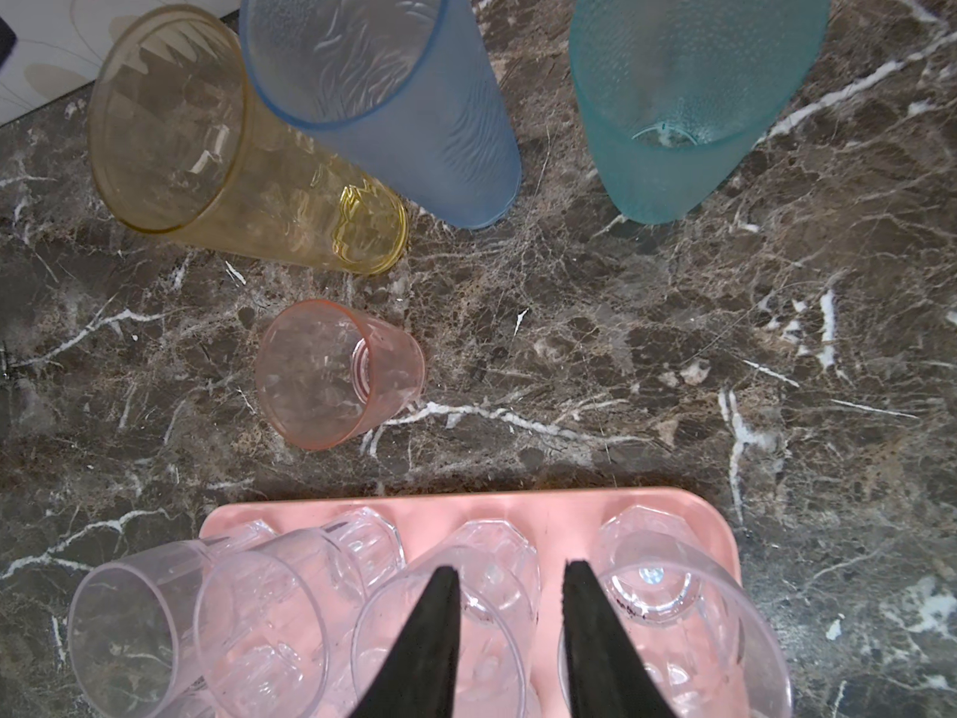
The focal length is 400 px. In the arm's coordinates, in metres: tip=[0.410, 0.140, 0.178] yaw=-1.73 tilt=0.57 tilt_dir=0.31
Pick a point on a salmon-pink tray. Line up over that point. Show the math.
Salmon-pink tray: at (558, 519)
Going straight down, the gripper lands at: (581, 449)
Error right in the image ≈ -0.015 m
Error up in the image ≈ -0.040 m
Image right, in the arm's axes = (cos(yaw), sin(yaw)) = (cos(-1.73), sin(-1.73)) = (-0.159, -0.987)
Image up, in the arm's axes = (-sin(yaw), cos(yaw)) = (0.987, -0.159)
Move = error right × image right + error up × image up = -0.015 × (-0.159, -0.987) + (-0.040) × (0.987, -0.159) = (-0.037, 0.021) m
Goal = tip + move = (0.410, 0.140) + (-0.037, 0.021) = (0.373, 0.161) m
Distance to move = √((-0.037)² + 0.021²) = 0.043 m
Already lined up (within 0.02 m)? 0.043 ≥ 0.02, so no
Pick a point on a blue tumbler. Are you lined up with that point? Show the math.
Blue tumbler: at (395, 118)
Going straight down, the gripper lands at: (581, 449)
Error right in the image ≈ -0.047 m
Error up in the image ≈ 0.127 m
Image right, in the arm's axes = (cos(yaw), sin(yaw)) = (cos(-1.73), sin(-1.73)) = (-0.159, -0.987)
Image up, in the arm's axes = (-sin(yaw), cos(yaw)) = (0.987, -0.159)
Move = error right × image right + error up × image up = -0.047 × (-0.159, -0.987) + 0.127 × (0.987, -0.159) = (0.133, 0.026) m
Goal = tip + move = (0.410, 0.140) + (0.133, 0.026) = (0.543, 0.166) m
Distance to move = √(0.133² + 0.026²) = 0.136 m
Lined up (within 0.02 m)? 0.136 ≥ 0.02, so no
